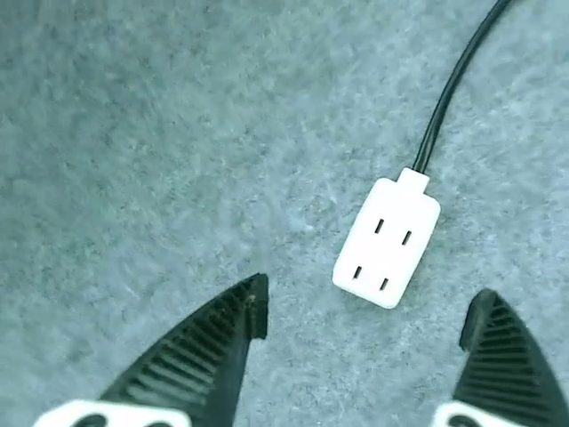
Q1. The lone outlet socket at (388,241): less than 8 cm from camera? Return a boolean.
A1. false

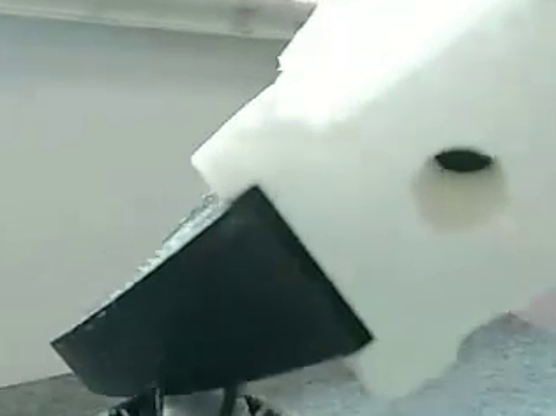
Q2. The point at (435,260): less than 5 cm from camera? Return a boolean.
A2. false

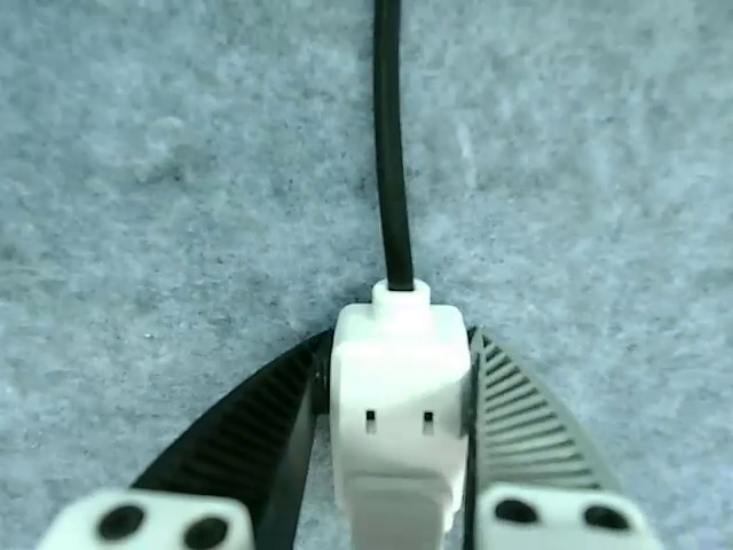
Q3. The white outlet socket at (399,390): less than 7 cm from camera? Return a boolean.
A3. false

